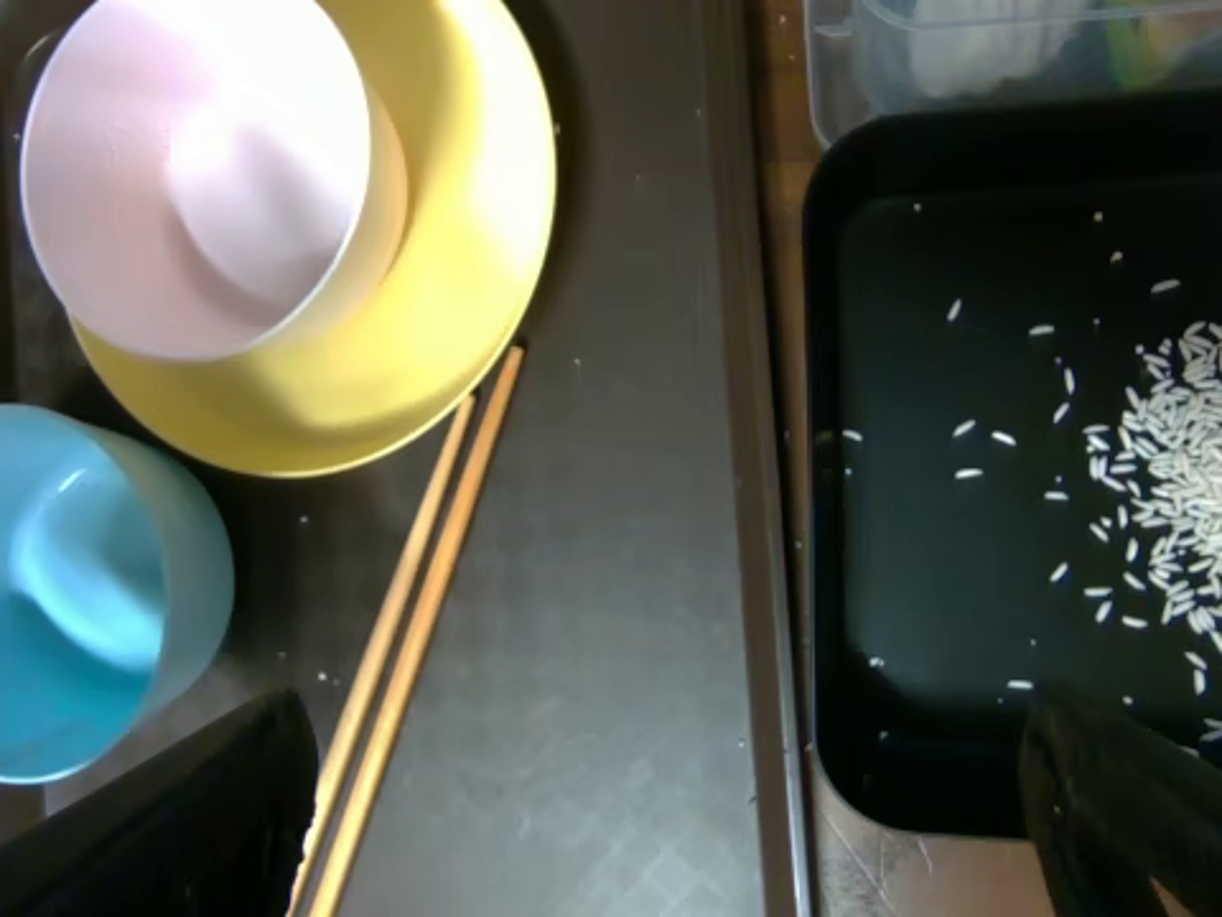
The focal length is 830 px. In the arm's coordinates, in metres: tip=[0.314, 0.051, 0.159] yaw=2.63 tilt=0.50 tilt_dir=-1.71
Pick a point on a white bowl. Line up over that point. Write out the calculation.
White bowl: at (215, 187)
Spot straight below the gripper: (757, 584)
Error right in the picture ≈ -0.187 m
Error up in the picture ≈ 0.133 m
Picture right, in the arm's axes = (cos(yaw), sin(yaw)) = (cos(2.63), sin(2.63)) = (-0.872, 0.490)
Picture up, in the arm's axes = (-sin(yaw), cos(yaw)) = (-0.490, -0.872)
Move = error right · picture right + error up · picture up = -0.187 · (-0.872, 0.490) + 0.133 · (-0.490, -0.872) = (0.098, -0.208) m
Target = tip + move = (0.314, 0.051) + (0.098, -0.208) = (0.412, -0.157) m
Length of the move = √(0.098² + (-0.208)²) = 0.230 m
Lined up to begin with (within 0.02 m)? 0.230 ≥ 0.02, so no
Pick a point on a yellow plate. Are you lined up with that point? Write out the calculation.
Yellow plate: at (299, 408)
Spot straight below the gripper: (757, 584)
Error right in the picture ≈ -0.159 m
Error up in the picture ≈ 0.056 m
Picture right, in the arm's axes = (cos(yaw), sin(yaw)) = (cos(2.63), sin(2.63)) = (-0.872, 0.490)
Picture up, in the arm's axes = (-sin(yaw), cos(yaw)) = (-0.490, -0.872)
Move = error right · picture right + error up · picture up = -0.159 · (-0.872, 0.490) + 0.056 · (-0.490, -0.872) = (0.111, -0.127) m
Target = tip + move = (0.314, 0.051) + (0.111, -0.127) = (0.425, -0.076) m
Length of the move = √(0.111² + (-0.127)²) = 0.169 m
Lined up (within 0.02 m)? 0.169 ≥ 0.02, so no
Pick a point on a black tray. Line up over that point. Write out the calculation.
Black tray: at (955, 199)
Spot straight below the gripper: (757, 584)
Error right in the picture ≈ 0.059 m
Error up in the picture ≈ 0.116 m
Picture right, in the arm's axes = (cos(yaw), sin(yaw)) = (cos(2.63), sin(2.63)) = (-0.872, 0.490)
Picture up, in the arm's axes = (-sin(yaw), cos(yaw)) = (-0.490, -0.872)
Move = error right · picture right + error up · picture up = 0.059 · (-0.872, 0.490) + 0.116 · (-0.490, -0.872) = (-0.108, -0.072) m
Target = tip + move = (0.314, 0.051) + (-0.108, -0.072) = (0.206, -0.021) m
Length of the move = √((-0.108)² + (-0.072)²) = 0.130 m
Lined up to begin with (within 0.02 m)? 0.130 ≥ 0.02, so no
